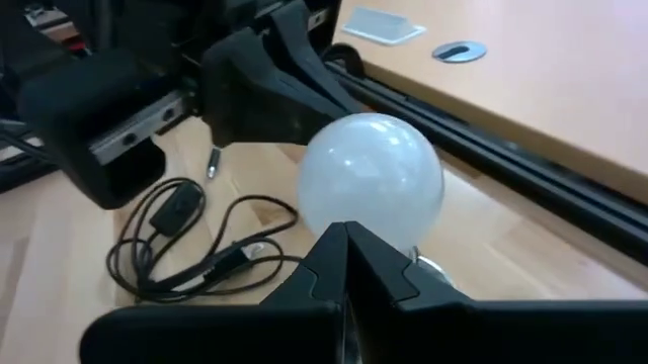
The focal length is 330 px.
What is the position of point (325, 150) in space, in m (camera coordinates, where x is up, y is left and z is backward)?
(0.013, -0.001, -0.133)

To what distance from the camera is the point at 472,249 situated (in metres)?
0.248

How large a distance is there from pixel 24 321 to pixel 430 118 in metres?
0.427

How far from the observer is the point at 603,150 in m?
0.286

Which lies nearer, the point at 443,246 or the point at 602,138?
the point at 443,246

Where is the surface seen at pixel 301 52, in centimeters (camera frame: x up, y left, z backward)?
(6.4, 1.1, -16.4)

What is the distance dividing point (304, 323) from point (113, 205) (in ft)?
0.477

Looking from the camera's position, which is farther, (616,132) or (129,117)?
(616,132)

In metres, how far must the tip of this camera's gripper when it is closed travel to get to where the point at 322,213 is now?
0.024

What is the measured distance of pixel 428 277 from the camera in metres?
0.069

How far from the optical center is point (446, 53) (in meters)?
0.493

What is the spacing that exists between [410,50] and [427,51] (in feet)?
0.097

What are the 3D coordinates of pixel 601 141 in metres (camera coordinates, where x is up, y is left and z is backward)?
(0.036, -0.252, -0.295)

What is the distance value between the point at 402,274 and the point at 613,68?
1.544ft

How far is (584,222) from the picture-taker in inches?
9.36

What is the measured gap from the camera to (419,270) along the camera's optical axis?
0.237 ft

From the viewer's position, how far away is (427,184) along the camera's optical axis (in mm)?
130

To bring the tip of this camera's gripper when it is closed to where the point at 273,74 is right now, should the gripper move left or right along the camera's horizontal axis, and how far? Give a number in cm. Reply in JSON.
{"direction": "left", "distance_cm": 3.3}

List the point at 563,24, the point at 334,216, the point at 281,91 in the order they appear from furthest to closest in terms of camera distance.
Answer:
the point at 563,24 > the point at 281,91 > the point at 334,216

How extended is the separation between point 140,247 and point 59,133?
9.19 inches

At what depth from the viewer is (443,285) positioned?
66mm

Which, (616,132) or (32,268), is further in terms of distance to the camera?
(32,268)

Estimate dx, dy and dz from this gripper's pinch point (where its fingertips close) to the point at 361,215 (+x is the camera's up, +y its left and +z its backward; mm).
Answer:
(6, -4, -15)

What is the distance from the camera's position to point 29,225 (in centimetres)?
39.1

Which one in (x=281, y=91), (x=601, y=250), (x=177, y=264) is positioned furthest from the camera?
(x=177, y=264)

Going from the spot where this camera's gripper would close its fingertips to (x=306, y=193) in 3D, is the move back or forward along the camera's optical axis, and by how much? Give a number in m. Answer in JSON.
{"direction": "forward", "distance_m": 0.026}

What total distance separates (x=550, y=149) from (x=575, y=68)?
161 millimetres
